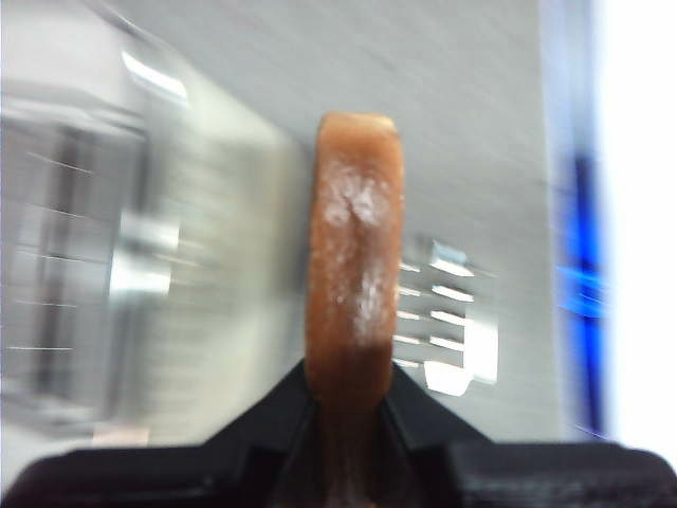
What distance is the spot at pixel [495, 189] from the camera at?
~0.358m
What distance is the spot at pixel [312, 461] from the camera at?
~0.105m
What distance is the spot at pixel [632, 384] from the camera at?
~0.332m
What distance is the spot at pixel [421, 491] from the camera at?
~0.073m
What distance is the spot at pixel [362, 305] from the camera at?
~0.099m
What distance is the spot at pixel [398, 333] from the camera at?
~0.376m
